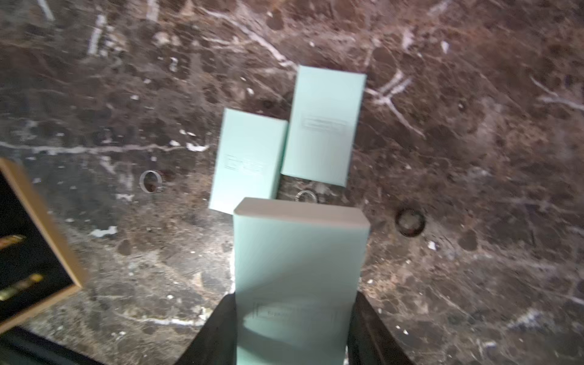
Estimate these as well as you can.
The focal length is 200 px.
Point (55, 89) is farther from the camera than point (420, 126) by thirty-seven millimetres.
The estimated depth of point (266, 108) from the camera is one hundred ninety-one millimetres.
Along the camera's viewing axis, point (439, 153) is one hundred seventy-six millimetres out.
